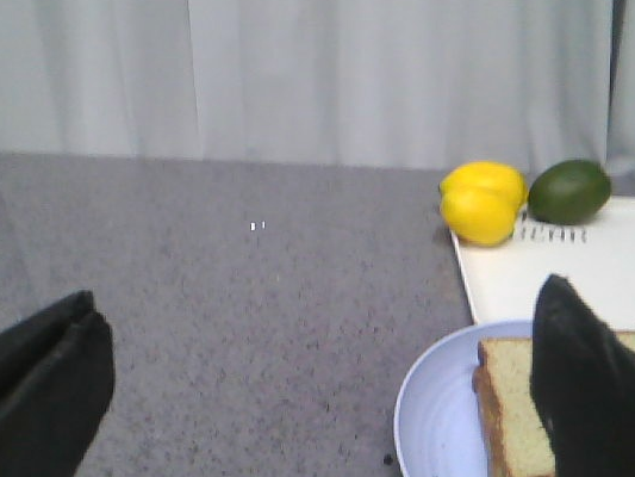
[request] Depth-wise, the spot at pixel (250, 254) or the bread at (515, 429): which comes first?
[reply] bread at (515, 429)
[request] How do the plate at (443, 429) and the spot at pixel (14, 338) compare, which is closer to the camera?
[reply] spot at pixel (14, 338)
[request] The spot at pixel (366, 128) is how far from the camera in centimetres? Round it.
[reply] 75
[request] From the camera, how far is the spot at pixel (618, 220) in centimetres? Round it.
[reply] 63
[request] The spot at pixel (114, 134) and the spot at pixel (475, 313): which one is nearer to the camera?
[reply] spot at pixel (475, 313)
